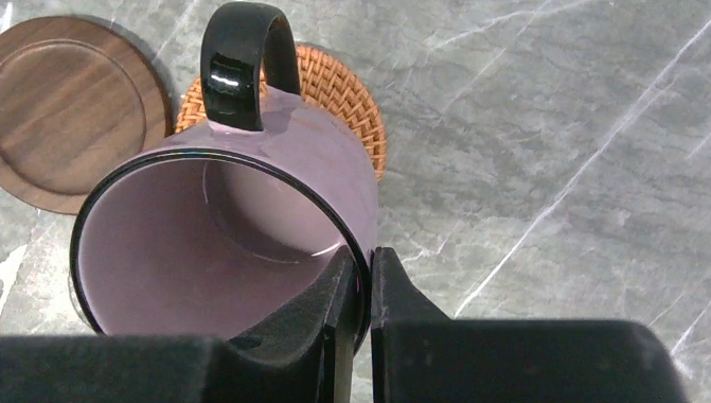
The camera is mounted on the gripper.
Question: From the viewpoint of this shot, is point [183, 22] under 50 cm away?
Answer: yes

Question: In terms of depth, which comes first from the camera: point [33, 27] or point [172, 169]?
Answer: Point [172, 169] is in front.

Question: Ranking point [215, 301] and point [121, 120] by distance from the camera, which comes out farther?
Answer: Point [121, 120] lies farther out.

